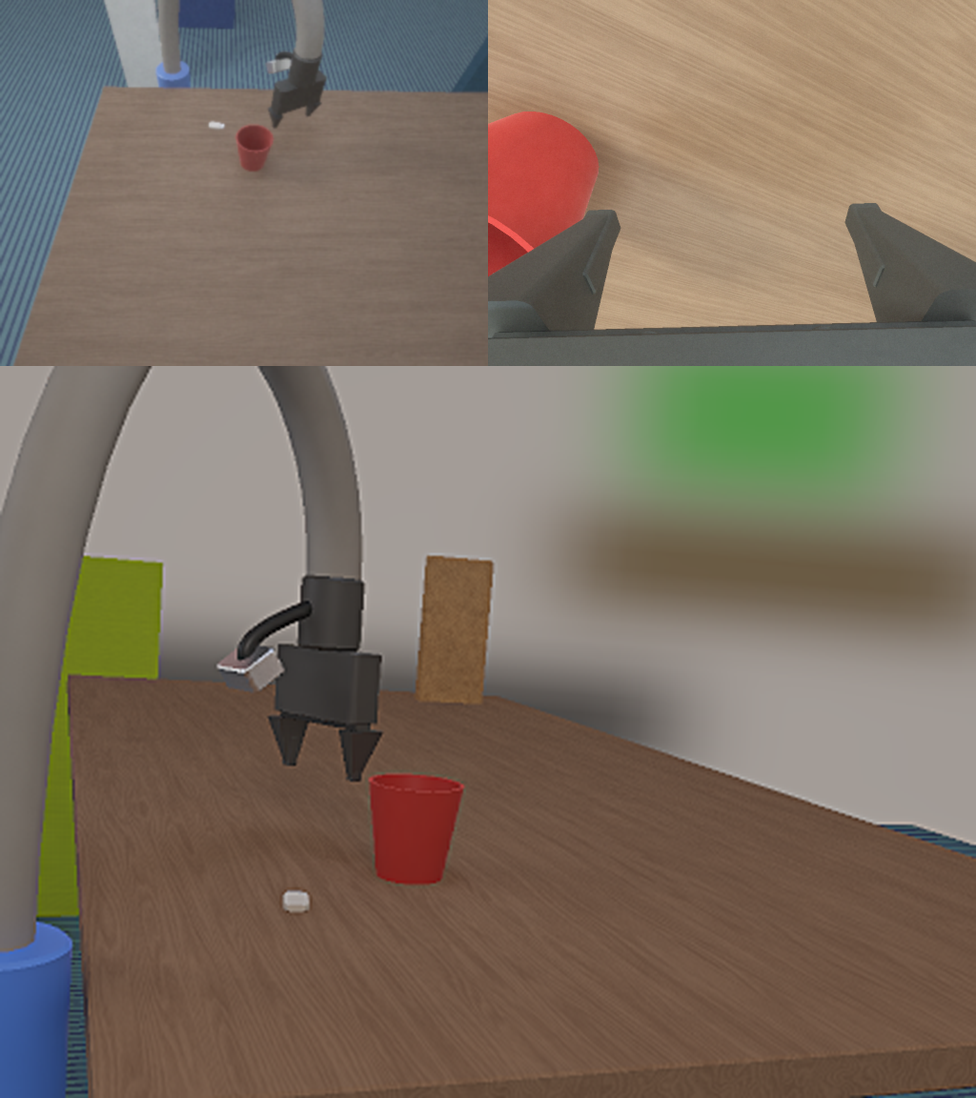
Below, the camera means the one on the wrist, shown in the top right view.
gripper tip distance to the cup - 3.1 in.
